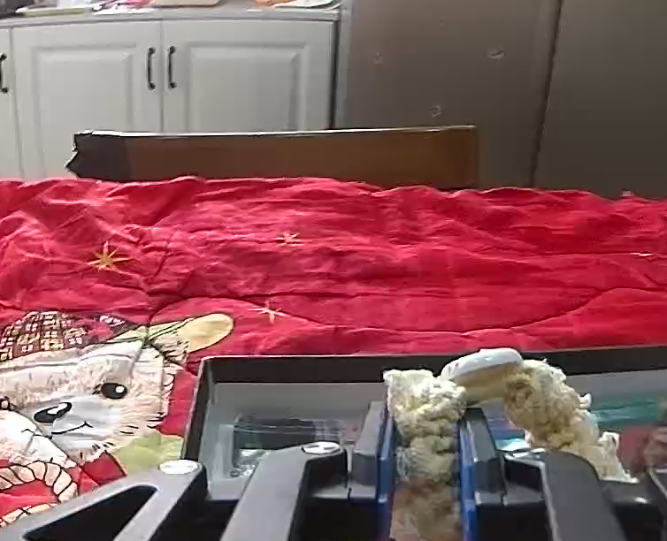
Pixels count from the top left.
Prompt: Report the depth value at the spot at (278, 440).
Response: The spot at (278, 440) sits 29.6 cm from the camera.

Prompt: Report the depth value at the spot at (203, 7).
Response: The spot at (203, 7) sits 168.7 cm from the camera.

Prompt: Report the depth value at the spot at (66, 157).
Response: The spot at (66, 157) sits 174.7 cm from the camera.

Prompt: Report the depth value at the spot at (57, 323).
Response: The spot at (57, 323) sits 38.0 cm from the camera.

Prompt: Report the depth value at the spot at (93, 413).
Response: The spot at (93, 413) sits 31.5 cm from the camera.

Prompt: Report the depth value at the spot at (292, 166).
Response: The spot at (292, 166) sits 74.1 cm from the camera.

